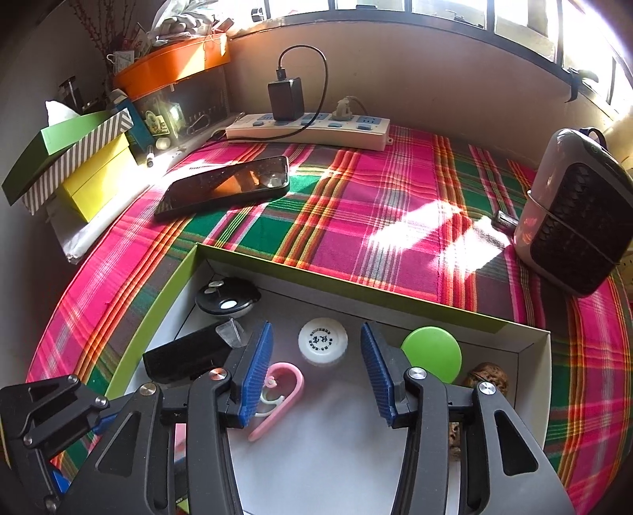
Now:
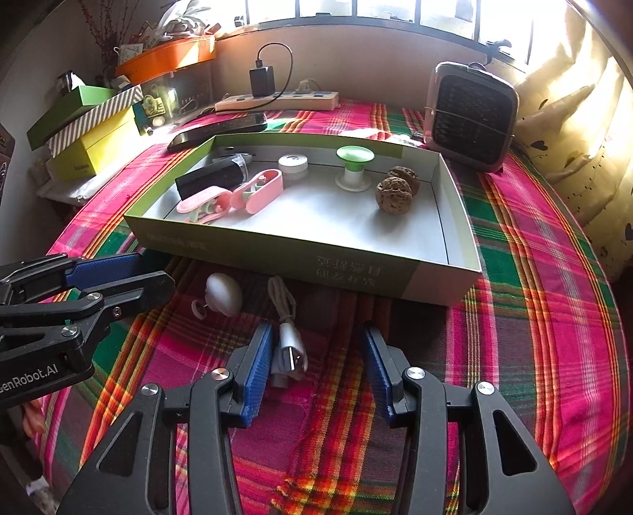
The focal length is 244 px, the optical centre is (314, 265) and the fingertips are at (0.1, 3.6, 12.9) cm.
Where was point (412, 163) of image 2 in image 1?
[505, 337]
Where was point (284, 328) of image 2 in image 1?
out of view
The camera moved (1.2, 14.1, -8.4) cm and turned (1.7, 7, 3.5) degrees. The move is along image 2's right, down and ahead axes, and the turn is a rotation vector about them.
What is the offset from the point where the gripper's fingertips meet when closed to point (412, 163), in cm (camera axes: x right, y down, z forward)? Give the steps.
Match in image 1: (505, 337)
Lens distortion: too large to triangulate
Depth by eye: about 20.8 cm
Right of the camera: about 9.4 cm
Down from the camera: about -9.9 cm
From the fingertips = (right, down, depth) - fingertips = (9.4, -9.9, 20.8) - (0.1, 3.6, 12.9) = (9.3, -13.5, 7.9) cm
Between the fingers? no
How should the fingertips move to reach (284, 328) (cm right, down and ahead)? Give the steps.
Match in image 1: out of view, so can't triangulate
Depth by eye: about 11.9 cm
Right of the camera = (x - centre x) * depth / focal length = (284 - 314) * 11.9 / 244 = -1.5 cm
Down from the camera = (y - centre y) * depth / focal length = (328 - 265) * 11.9 / 244 = 3.1 cm
From the fingertips = (right, down, depth) - fingertips = (-1.5, 3.1, 11.9) - (0.1, 3.6, 12.9) = (-1.6, -0.5, -1.0) cm
Between the fingers? yes
